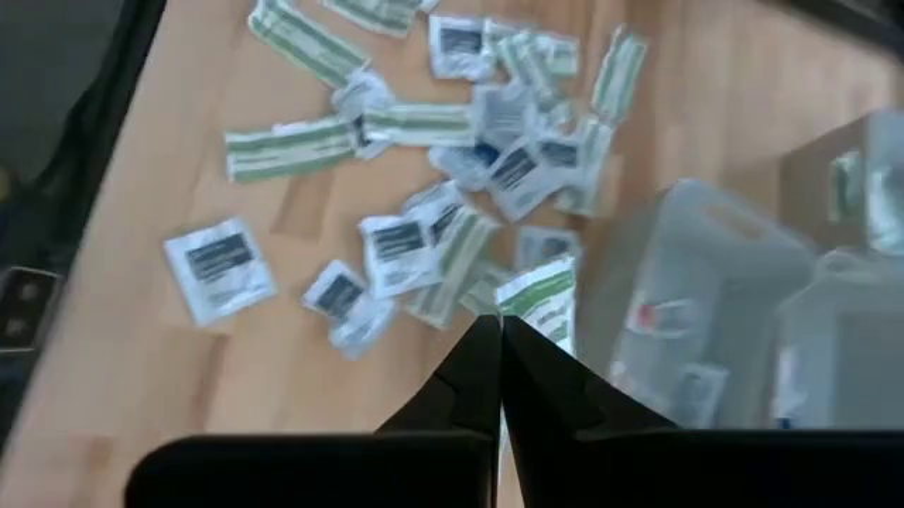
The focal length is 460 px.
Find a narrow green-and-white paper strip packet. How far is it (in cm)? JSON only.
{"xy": [297, 148], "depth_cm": 31.3}
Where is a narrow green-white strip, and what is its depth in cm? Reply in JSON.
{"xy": [619, 71], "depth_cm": 40.1}
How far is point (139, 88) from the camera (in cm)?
29.1
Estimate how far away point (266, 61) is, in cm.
31.6
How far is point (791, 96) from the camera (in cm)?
46.1
